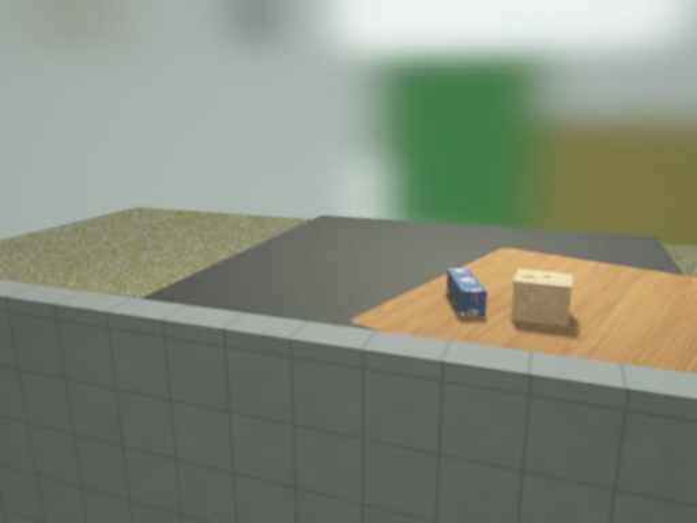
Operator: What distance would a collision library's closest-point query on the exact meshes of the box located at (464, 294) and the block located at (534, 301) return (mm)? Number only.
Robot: 32
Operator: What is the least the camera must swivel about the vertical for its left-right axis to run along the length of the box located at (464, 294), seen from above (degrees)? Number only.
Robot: 89
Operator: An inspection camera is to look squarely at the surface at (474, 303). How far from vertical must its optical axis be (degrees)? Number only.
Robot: 90
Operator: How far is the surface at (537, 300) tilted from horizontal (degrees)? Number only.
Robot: 90
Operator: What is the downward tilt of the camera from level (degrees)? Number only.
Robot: 15
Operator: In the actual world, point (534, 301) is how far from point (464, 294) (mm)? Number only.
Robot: 88
